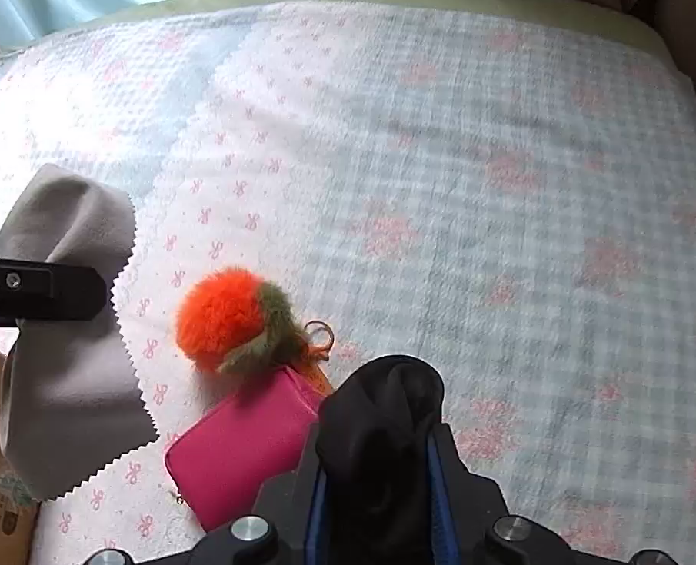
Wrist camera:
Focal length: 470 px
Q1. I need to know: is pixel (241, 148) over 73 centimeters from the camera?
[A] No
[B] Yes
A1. A

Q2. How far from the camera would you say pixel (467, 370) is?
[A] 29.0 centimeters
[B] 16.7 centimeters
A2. A

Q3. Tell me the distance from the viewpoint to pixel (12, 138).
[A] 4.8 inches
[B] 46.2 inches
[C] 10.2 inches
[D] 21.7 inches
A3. D

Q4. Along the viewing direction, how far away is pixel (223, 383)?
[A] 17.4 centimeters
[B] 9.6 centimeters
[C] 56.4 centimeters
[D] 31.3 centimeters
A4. D

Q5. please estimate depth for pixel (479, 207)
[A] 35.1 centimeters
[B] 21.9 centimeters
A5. A

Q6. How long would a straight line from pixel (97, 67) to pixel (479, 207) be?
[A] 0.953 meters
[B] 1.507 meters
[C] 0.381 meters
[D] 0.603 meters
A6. D

